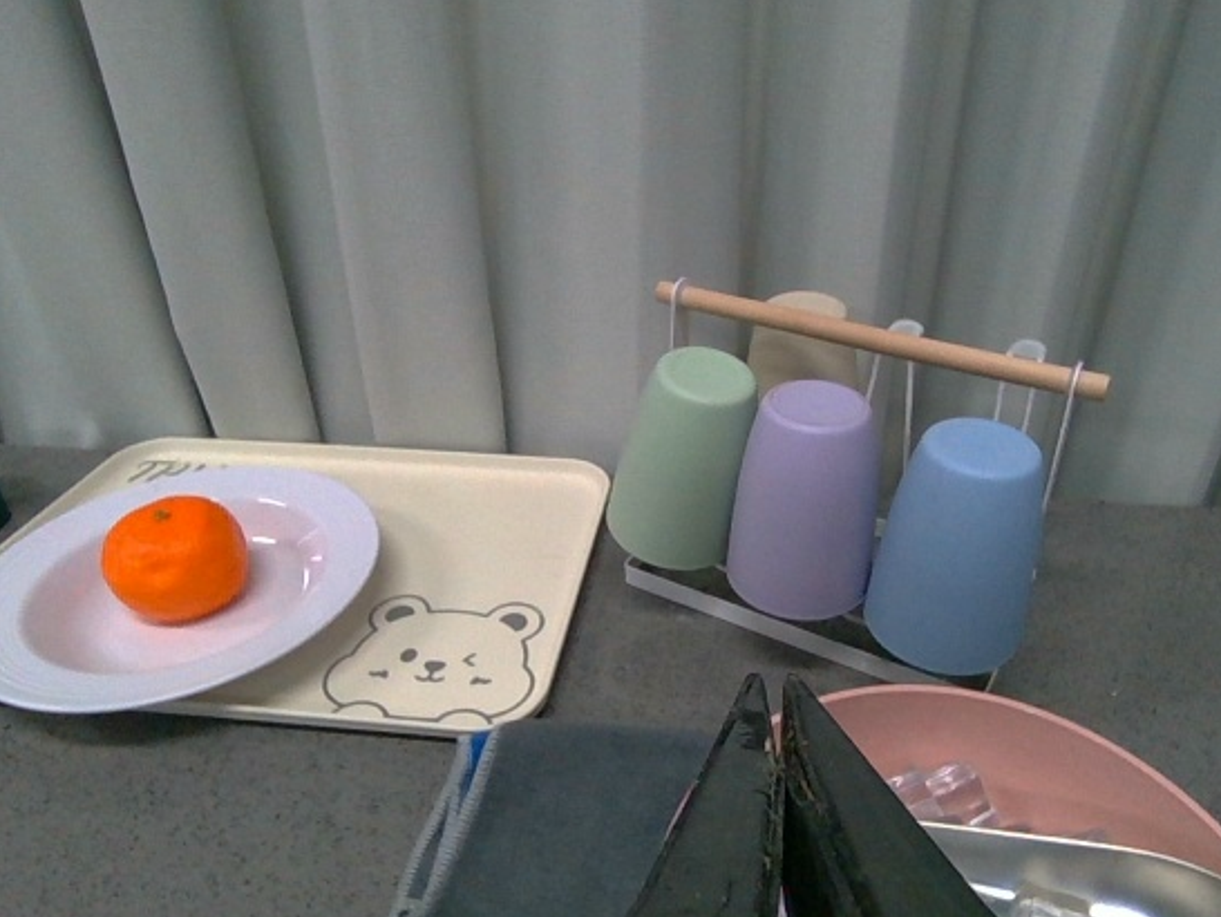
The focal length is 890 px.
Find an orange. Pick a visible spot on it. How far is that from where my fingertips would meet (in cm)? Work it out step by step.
Where the fingertips would meet: at (746, 698), depth ≈ 10.0 cm
Orange: at (175, 553), depth ≈ 50.4 cm
Forward = object depth - fingertip depth = 50.4 - 10.0 = 40.4 cm
Right of the fingertips ≈ -29.3 cm
Down from the fingertips ≈ 0.9 cm
Total distance = √(forward² + right² + down²) = √(40.4² + (-29.3)² + 0.9²) = 49.9 cm
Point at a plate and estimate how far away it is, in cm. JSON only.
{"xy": [52, 643], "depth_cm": 49.9}
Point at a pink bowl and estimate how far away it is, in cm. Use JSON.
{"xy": [1061, 779], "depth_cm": 34.5}
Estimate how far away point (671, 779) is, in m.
0.418
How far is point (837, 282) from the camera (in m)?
0.601
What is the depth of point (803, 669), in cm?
50.9
